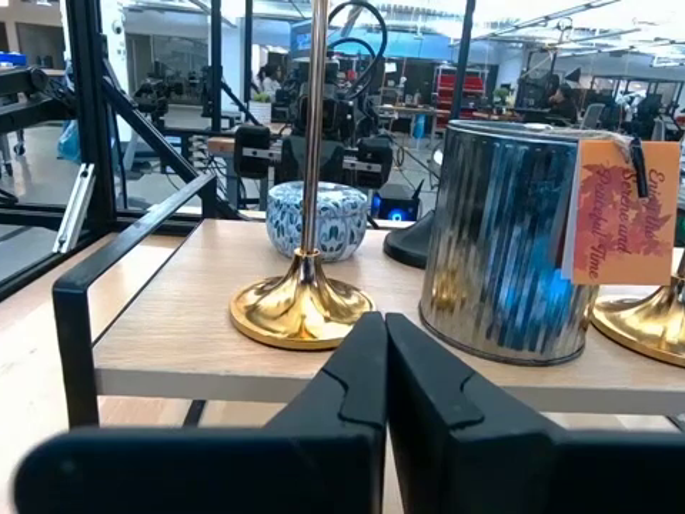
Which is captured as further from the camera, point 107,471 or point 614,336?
point 614,336

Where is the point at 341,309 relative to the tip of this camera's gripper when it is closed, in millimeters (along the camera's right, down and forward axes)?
(-11, 4, 88)

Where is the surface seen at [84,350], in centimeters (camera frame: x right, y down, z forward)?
(-8.7, 3.2, 15.7)

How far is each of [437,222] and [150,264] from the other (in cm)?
52.1

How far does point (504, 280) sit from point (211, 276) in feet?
0.48

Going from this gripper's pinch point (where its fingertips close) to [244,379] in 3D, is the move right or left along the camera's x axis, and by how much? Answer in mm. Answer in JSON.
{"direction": "left", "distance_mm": 45}

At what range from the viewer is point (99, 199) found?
0.72 m

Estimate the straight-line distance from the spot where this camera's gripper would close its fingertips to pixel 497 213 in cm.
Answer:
8.7

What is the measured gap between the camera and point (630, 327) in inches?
8.29

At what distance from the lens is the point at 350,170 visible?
57.2 centimetres

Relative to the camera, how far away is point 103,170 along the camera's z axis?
0.71 metres

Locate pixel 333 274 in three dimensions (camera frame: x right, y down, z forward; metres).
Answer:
(-0.005, 0.010, 0.258)

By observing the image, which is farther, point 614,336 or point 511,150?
point 614,336

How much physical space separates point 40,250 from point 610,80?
4435mm

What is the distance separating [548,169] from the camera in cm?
16.2

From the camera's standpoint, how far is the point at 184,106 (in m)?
2.30

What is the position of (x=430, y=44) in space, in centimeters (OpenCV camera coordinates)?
(73.7, -177.7, 386.0)

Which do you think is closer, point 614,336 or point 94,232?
point 614,336

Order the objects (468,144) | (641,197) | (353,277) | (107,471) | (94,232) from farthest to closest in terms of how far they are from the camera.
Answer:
(94,232)
(353,277)
(468,144)
(641,197)
(107,471)

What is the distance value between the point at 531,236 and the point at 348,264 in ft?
0.40

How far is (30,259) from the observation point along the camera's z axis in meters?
0.62

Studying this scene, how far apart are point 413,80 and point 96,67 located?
3614 mm

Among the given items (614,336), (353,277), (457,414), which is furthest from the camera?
(353,277)

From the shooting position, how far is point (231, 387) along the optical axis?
0.544 feet

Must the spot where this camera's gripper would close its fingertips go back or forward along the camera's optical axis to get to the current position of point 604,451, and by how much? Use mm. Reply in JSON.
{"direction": "back", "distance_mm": 75}

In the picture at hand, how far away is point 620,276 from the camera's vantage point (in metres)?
0.16
